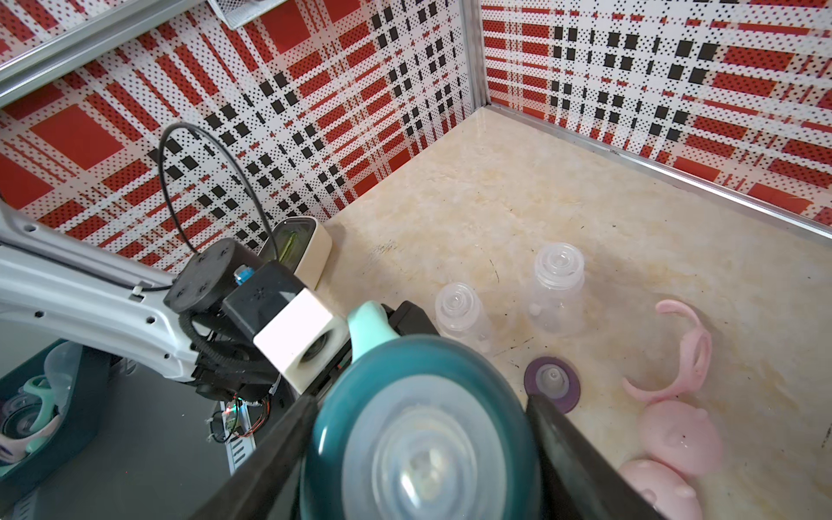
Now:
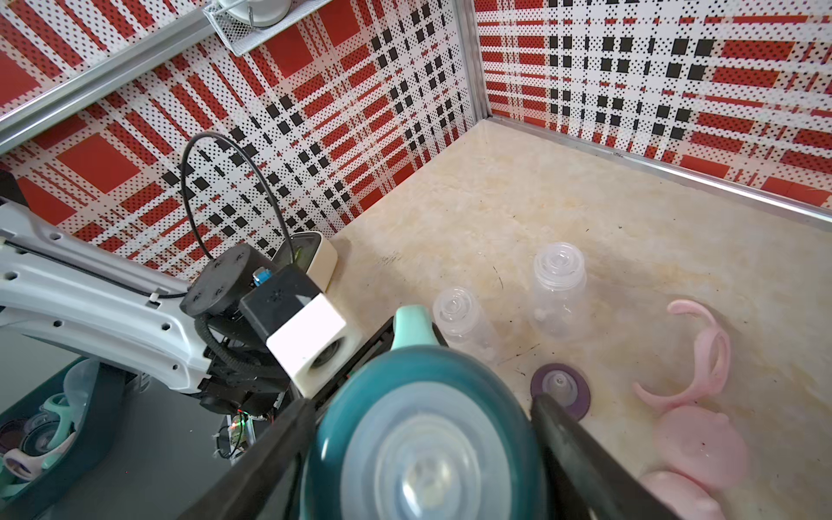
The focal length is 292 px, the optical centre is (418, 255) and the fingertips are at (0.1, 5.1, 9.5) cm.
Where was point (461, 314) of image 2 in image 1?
[463, 310]
